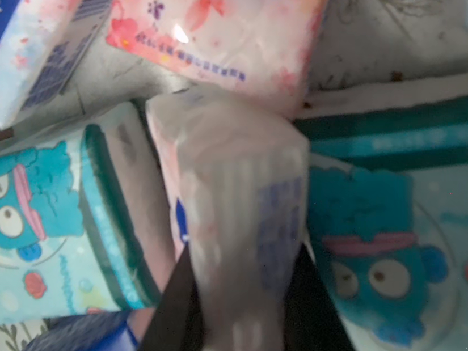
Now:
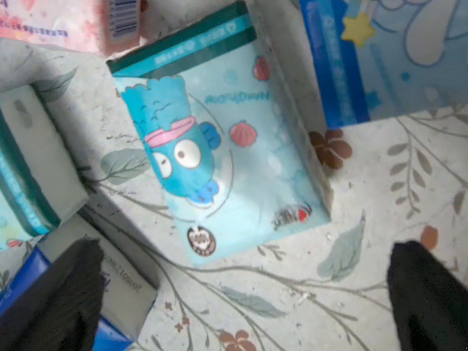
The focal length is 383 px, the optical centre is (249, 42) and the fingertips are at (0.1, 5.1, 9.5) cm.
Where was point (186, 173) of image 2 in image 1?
[379, 302]
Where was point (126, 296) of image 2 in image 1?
out of view
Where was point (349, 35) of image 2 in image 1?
out of view
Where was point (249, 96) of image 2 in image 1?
out of view
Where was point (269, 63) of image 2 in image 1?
out of view
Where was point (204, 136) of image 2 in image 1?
[424, 263]
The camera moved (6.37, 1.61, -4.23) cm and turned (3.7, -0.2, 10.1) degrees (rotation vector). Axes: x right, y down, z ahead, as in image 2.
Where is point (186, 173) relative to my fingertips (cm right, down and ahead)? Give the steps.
Same point in image 1: (379, 302)
Lens distortion: small
Without the rotation = (379, 302) rotated by (-3.7, 0.2, -10.1) degrees = (434, 311)
Disparity in x = 434 - 186 = 248 px
Pixels from centre = 434 - 249 = 185 px
Depth = (focal length * move right - pixels from centre * move ahead) / disparity = (383 * 6.37 - 185 * (-4.23)) / 248 = (2439.71 - (-782.55)) / 248 = 3222.26 / 248 = 13.0 cm
Right of the camera ≈ -2.2 cm
Down from the camera ≈ 4.2 cm
Offset = (right, down, depth) - fingertips = (-2.2, 4.2, 13.0) - (0.1, 5.1, 9.5) = (-2.3, -0.9, 3.5) cm
Between the fingers? no
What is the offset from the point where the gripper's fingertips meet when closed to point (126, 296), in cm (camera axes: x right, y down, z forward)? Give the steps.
Same point in image 1: out of view, so can't triangulate
Depth ≈ 16.2 cm
Right of the camera ≈ -5.2 cm
Down from the camera ≈ 10.0 cm
Offset = (right, down, depth) - fingertips = (-5.2, 10.0, 16.2) - (0.1, 5.1, 9.5) = (-5.3, 4.9, 6.7) cm
Between the fingers? no
